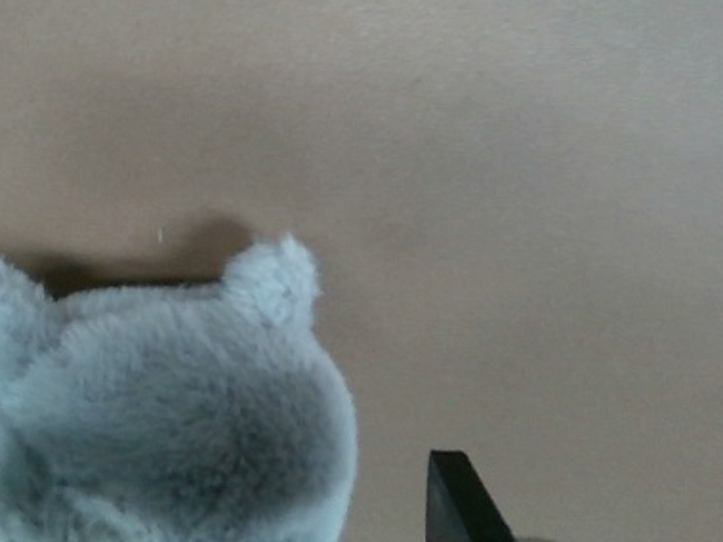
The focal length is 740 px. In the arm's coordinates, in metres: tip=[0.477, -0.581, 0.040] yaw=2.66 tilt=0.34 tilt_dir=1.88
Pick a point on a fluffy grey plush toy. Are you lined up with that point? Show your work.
Fluffy grey plush toy: pixel (176, 434)
Where the gripper would land: (209, 492)
Offset right in the picture ≈ -0.008 m
Offset up in the picture ≈ 0.023 m
Picture right, in the arm's axes = (cos(yaw), sin(yaw)) = (cos(2.66), sin(2.66)) = (-0.886, 0.463)
Picture up, in the arm's axes = (-sin(yaw), cos(yaw)) = (-0.463, -0.886)
Move = offset right × picture right + offset up × picture up = -0.008 × (-0.886, 0.463) + 0.023 × (-0.463, -0.886) = (-0.004, -0.024) m
Target = tip + move = (0.477, -0.581) + (-0.004, -0.024) = (0.473, -0.605) m
Length of the move = √((-0.004)² + (-0.024)²) = 0.024 m
Lined up (within 0.02 m)? 0.024 ≥ 0.02, so no
